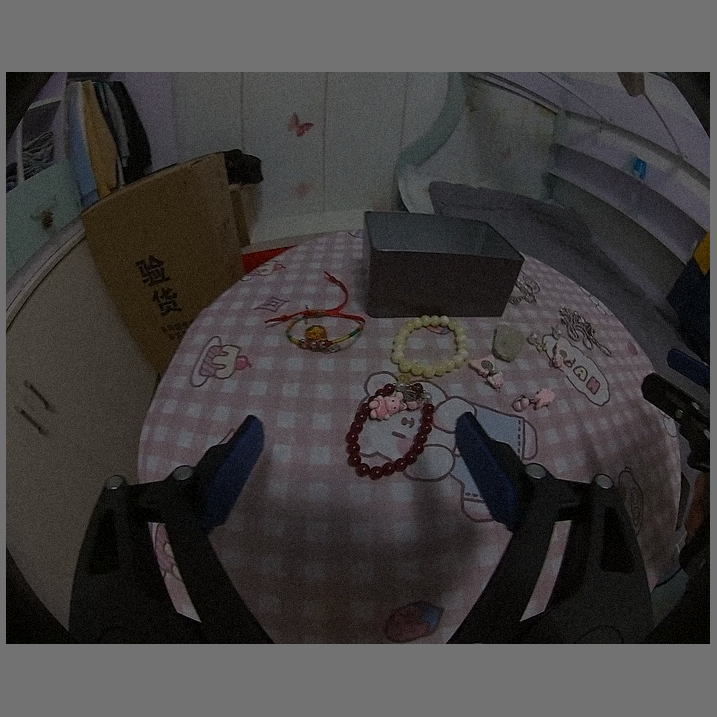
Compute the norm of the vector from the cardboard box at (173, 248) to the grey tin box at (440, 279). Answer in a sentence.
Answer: As the crow flies, the cardboard box at (173, 248) to the grey tin box at (440, 279) is 73.8 cm.
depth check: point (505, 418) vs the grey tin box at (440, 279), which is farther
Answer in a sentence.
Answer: Of point (505, 418) and the grey tin box at (440, 279), the more remote from the camera is the grey tin box at (440, 279).
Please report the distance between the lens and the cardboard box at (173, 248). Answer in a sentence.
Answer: The camera sees the cardboard box at (173, 248) at a depth of 60.1 cm.
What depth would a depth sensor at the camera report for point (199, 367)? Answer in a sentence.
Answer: The picture puts point (199, 367) at a depth of 19.5 cm.
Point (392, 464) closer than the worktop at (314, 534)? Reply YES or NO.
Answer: NO.
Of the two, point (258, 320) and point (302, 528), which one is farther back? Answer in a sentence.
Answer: Checking point (258, 320) against point (302, 528), the farther from the camera turns out to be point (258, 320).
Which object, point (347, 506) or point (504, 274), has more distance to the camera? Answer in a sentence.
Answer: Of the pair point (347, 506) and point (504, 274), the one farther out is point (504, 274).
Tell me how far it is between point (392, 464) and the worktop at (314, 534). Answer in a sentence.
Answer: The distance from point (392, 464) to the worktop at (314, 534) is 6.1 cm.
